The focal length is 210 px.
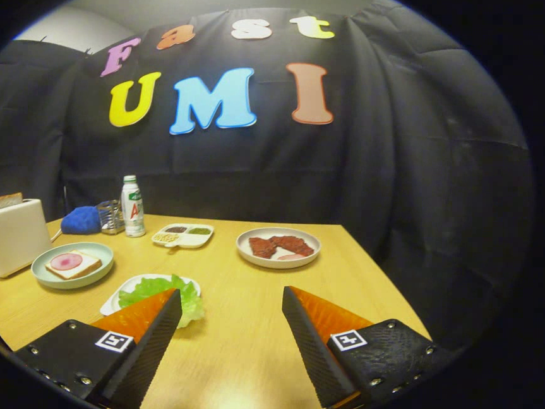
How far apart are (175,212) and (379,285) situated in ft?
2.266

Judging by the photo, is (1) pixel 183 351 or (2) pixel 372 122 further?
(2) pixel 372 122

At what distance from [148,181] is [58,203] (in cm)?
58.3

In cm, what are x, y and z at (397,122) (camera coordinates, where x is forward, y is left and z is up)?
(46.5, -36.9, 26.3)

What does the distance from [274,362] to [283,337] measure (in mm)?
42

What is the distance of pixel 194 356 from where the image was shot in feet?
0.471

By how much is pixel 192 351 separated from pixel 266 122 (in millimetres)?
674

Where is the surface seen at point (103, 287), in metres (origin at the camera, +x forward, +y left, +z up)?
(0.216, 0.257, -0.152)

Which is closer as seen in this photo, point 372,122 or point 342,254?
point 342,254

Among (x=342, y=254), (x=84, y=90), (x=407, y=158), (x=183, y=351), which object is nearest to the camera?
(x=183, y=351)

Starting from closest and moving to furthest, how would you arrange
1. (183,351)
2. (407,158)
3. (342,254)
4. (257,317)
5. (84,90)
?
(183,351) → (257,317) → (342,254) → (407,158) → (84,90)

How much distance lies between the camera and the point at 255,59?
0.562 m

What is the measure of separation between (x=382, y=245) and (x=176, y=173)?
2.533 ft

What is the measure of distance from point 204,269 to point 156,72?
0.931 metres

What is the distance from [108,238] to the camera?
0.421m

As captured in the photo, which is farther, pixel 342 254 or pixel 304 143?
pixel 304 143

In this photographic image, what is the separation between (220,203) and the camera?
2.255 feet

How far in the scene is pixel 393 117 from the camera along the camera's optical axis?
0.469 meters

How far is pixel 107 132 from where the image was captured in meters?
0.681

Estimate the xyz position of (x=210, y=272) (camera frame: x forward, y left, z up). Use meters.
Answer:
(0.322, 0.102, -0.132)

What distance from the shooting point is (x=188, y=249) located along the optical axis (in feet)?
1.326

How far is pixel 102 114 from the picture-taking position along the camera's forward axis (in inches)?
26.19

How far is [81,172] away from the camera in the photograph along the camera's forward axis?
2.308 ft
